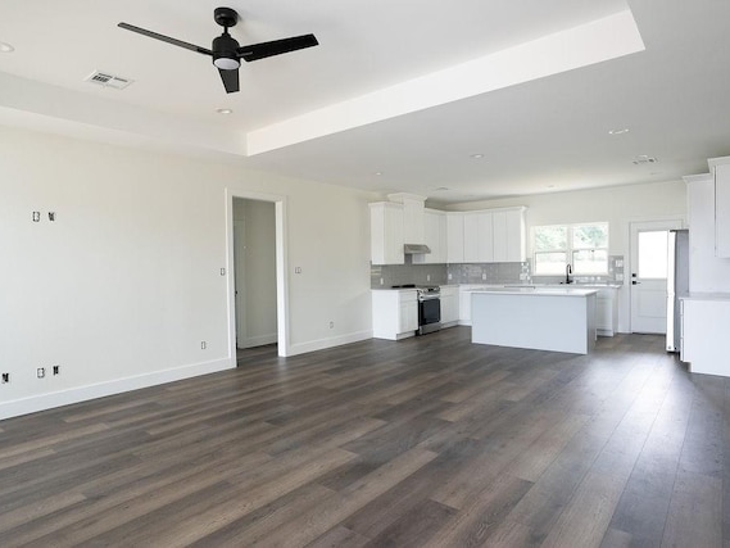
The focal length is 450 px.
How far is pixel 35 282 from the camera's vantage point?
4.30m

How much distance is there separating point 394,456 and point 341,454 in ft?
1.22

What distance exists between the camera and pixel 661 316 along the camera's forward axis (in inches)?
305

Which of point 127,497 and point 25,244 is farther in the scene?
point 25,244

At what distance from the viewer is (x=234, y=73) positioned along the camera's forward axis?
303 cm

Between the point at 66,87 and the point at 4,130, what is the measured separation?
73cm

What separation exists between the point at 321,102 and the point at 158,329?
3151 mm

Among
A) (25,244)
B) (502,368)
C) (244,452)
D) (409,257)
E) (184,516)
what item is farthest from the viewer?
(409,257)

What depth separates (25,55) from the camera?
3394mm

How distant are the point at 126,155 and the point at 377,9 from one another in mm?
3477

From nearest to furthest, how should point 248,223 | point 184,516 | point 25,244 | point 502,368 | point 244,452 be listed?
point 184,516 < point 244,452 < point 25,244 < point 502,368 < point 248,223

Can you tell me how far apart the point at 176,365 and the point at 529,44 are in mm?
4915

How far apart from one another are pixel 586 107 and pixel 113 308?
5.08 meters

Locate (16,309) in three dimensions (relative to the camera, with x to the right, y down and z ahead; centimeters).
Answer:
(-324, 33, 419)

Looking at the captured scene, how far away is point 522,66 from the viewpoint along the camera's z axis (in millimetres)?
3347

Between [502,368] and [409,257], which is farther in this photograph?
[409,257]

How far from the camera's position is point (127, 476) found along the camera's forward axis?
2.94 meters

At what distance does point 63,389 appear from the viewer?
4.49 meters

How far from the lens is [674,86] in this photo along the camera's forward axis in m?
3.52

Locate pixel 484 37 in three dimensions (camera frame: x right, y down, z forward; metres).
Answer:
(0.86, -1.69, 3.21)

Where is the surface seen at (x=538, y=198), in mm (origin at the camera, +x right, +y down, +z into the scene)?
(3478, -1518, 9001)

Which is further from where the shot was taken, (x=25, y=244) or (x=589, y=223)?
(x=589, y=223)

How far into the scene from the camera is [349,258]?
7.70 m
